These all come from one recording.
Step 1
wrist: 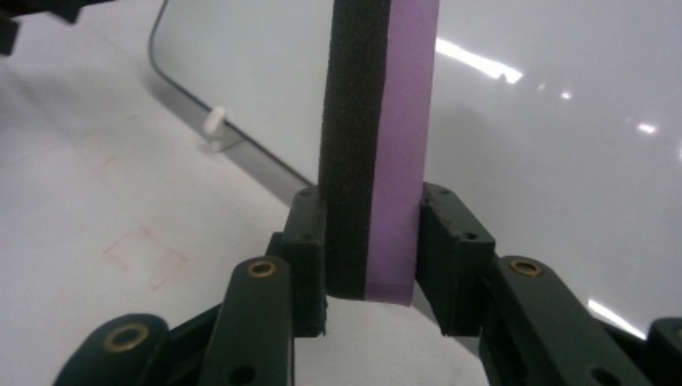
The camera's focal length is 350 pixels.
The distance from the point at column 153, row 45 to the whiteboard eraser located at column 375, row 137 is 293 mm.
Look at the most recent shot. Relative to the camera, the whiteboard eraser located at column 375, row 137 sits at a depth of 95 mm.
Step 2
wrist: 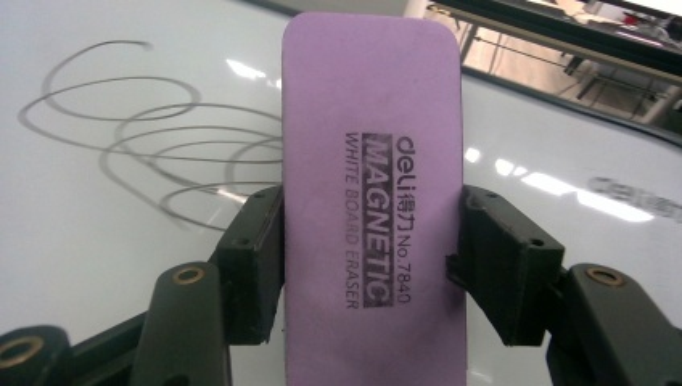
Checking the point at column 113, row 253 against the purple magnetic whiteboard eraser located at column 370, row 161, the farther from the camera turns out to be the point at column 113, row 253.
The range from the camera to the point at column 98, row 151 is 145 mm.
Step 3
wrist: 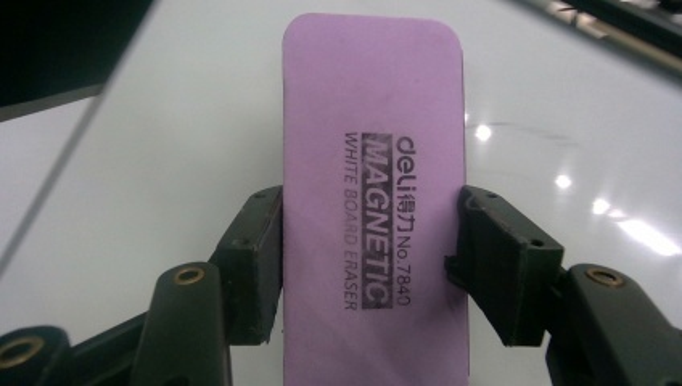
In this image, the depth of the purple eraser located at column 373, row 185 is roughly 88 mm.
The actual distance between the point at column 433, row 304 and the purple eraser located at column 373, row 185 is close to 34 mm.
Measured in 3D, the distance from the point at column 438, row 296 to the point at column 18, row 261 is 311 mm.
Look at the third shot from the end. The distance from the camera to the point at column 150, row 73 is 344 mm.
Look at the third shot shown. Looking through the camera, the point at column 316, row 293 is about 86 mm away.
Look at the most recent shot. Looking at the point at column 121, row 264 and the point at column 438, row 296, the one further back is the point at column 121, row 264.
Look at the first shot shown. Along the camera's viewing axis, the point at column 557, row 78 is 168 mm out.
